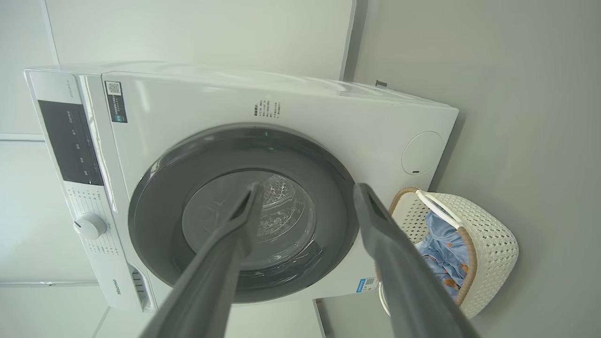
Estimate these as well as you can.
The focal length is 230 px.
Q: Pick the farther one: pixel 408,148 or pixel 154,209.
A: Pixel 408,148
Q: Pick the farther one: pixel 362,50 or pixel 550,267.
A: Pixel 362,50
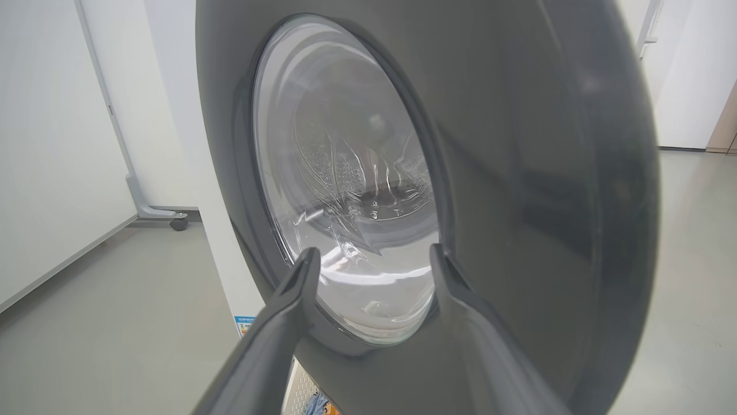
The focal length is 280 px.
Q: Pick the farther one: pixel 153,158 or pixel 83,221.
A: Pixel 153,158
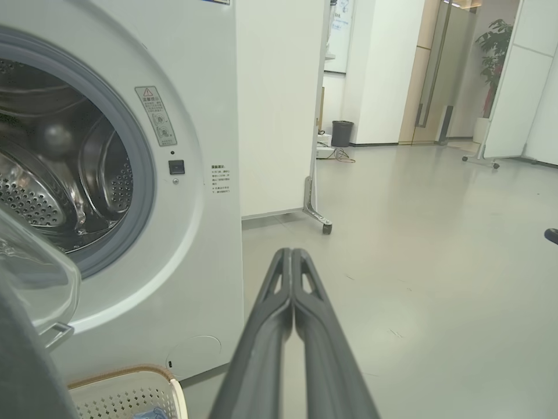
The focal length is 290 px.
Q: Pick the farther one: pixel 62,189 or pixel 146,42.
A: Pixel 62,189
